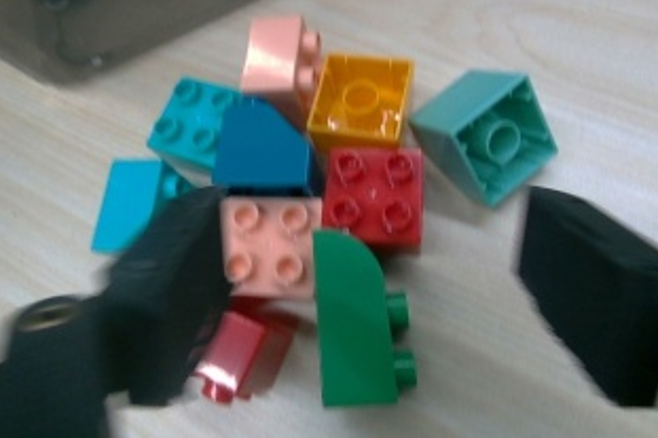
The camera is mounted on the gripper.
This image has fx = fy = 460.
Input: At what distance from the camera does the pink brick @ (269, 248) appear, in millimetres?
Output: 147 mm
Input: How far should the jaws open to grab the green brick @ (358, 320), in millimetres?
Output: 24 mm
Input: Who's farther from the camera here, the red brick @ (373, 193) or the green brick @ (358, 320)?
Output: The red brick
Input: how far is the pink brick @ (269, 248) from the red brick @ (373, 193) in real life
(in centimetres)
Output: 3.7 cm
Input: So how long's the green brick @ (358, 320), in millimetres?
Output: 42 mm
